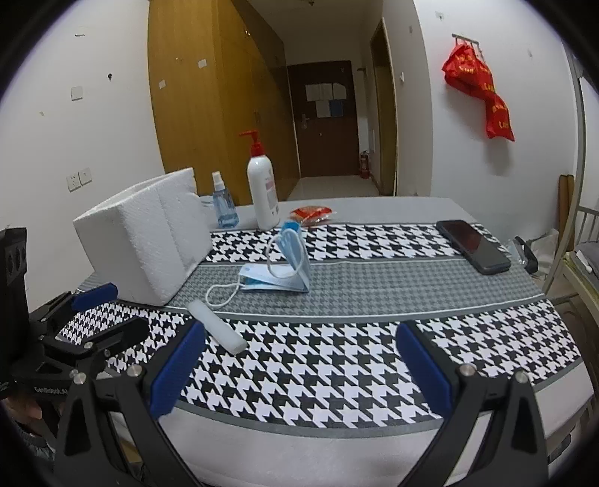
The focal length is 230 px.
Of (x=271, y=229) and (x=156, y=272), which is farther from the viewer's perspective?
(x=271, y=229)

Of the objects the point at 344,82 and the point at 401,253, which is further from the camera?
the point at 344,82

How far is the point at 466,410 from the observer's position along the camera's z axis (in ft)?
0.142

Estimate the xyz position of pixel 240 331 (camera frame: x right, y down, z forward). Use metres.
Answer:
(-0.068, 0.088, 0.245)

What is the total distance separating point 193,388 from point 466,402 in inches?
8.85

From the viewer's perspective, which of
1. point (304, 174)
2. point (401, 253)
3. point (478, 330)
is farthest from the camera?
point (304, 174)

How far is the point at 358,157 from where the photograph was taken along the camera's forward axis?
357.1 centimetres

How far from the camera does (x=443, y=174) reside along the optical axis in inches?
44.00

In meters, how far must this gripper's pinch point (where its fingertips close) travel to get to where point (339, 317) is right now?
0.130

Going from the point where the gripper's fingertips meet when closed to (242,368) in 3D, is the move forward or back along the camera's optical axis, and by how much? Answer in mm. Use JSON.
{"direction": "forward", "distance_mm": 73}

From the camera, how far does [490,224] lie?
1199mm

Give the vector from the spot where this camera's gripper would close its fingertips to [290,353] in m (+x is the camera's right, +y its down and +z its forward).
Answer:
(-0.011, 0.061, 0.085)

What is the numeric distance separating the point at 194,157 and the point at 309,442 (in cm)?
169.2

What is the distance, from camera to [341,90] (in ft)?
9.745

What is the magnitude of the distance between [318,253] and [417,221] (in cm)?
22.8

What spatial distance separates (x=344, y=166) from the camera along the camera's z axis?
369.7cm

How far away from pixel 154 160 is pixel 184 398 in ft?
5.679

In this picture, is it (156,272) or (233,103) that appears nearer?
(156,272)

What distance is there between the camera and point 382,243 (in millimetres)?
366

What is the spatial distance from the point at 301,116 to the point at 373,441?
4.021 m

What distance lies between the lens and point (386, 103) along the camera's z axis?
2.109 metres

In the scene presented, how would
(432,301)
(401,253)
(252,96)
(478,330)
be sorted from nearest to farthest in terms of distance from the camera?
(478,330) → (432,301) → (401,253) → (252,96)

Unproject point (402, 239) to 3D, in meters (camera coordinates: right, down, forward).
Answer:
(0.178, -0.026, 0.370)

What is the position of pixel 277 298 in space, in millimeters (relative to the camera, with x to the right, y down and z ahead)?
(-28, 56, 287)

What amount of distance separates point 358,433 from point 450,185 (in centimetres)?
144.9

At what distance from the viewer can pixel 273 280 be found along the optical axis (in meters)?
0.303

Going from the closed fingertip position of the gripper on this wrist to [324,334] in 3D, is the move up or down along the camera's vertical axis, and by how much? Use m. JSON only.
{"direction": "down", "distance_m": 0.047}
